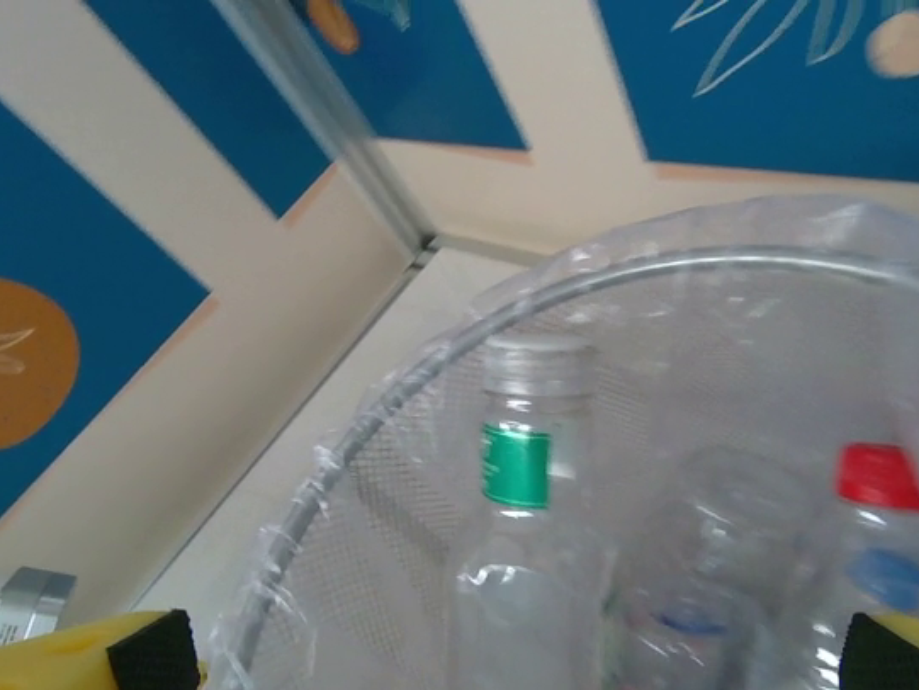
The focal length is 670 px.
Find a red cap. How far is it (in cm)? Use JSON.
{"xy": [877, 476], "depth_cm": 22.2}
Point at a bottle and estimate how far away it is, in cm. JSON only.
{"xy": [534, 561], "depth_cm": 23.4}
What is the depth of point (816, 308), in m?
0.199
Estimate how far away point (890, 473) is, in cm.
22.0
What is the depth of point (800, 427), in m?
0.238
